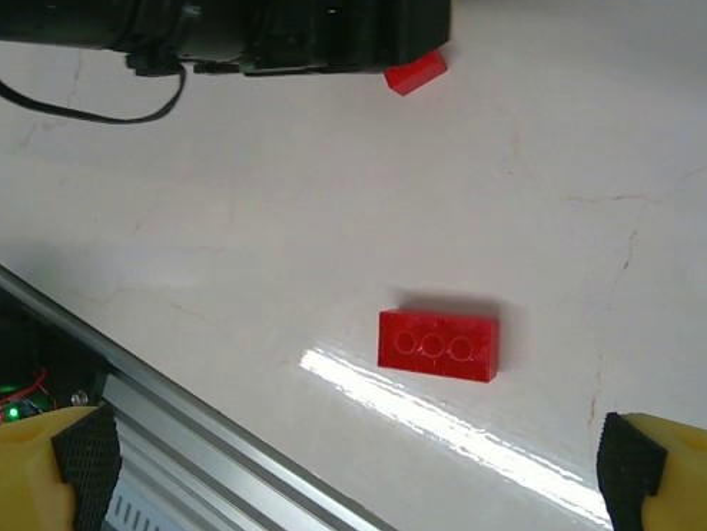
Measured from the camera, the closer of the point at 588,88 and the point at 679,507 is the point at 679,507.
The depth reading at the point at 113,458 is 9.6 cm.
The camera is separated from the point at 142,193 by 44.2 cm.
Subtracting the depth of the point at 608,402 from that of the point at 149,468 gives 15.3 cm.
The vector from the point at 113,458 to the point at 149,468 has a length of 38.5 cm.
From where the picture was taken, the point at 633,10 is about 27.8 cm away.
